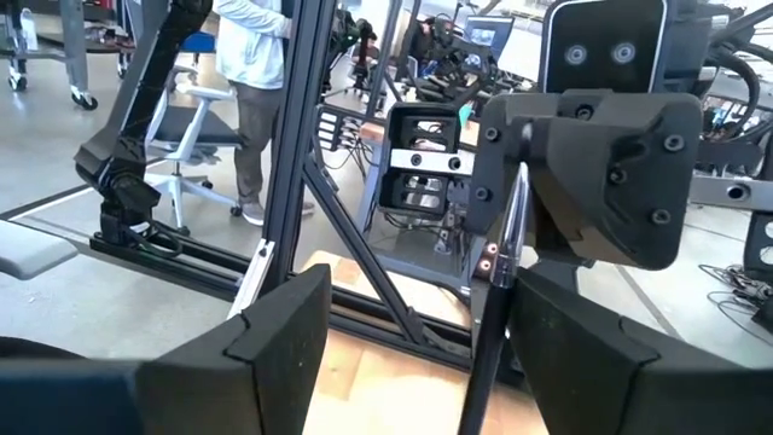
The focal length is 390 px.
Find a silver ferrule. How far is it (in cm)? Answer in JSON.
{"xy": [516, 212], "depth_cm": 9.3}
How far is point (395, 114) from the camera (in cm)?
19.9
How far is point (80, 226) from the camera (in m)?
1.96
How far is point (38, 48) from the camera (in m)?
3.17
